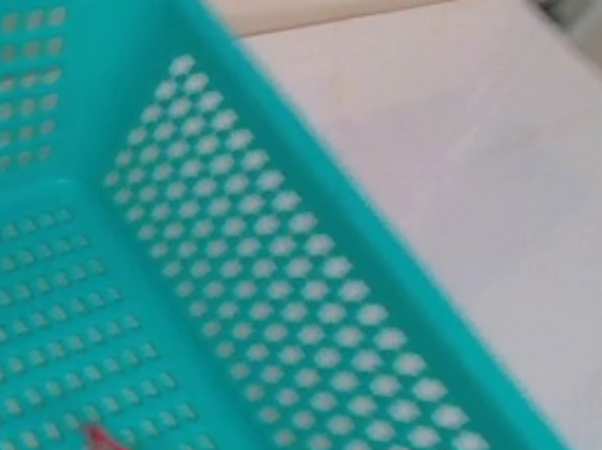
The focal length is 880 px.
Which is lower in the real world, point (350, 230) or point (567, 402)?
Of point (350, 230) and point (567, 402), point (567, 402) is lower.

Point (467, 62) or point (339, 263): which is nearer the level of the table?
The one that's lower is point (467, 62).

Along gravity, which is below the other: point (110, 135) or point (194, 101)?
Of point (110, 135) and point (194, 101), point (110, 135) is lower.

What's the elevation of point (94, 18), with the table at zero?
Point (94, 18) is 8.6 cm above the table.

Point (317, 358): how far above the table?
Point (317, 358) is 5.7 cm above the table.

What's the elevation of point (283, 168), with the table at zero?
Relative to the table, the height of point (283, 168) is 9.4 cm.

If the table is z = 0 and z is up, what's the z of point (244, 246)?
Relative to the table, the height of point (244, 246) is 5.9 cm.

